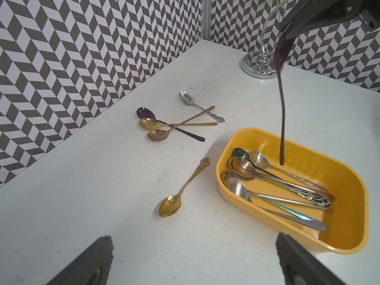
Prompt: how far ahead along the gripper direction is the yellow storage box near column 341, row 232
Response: Roughly 130 mm.

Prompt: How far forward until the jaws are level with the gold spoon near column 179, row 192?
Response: Roughly 215 mm.

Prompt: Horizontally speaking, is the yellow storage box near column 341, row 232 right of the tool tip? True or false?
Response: True.

